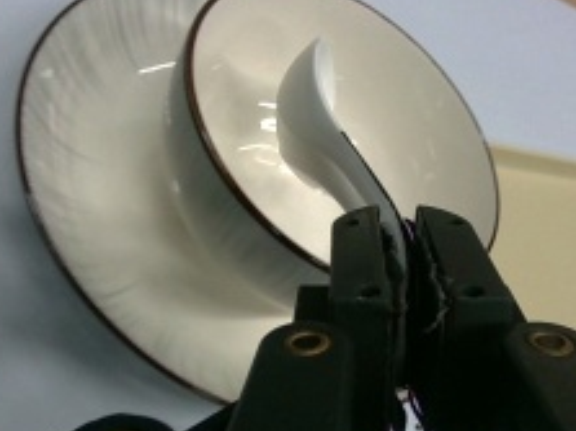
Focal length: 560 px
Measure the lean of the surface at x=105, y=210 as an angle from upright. 73°
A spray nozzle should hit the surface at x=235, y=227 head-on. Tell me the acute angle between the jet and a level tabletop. 6°
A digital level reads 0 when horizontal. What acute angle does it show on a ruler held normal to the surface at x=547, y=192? 89°
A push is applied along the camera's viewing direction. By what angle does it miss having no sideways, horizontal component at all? 42°
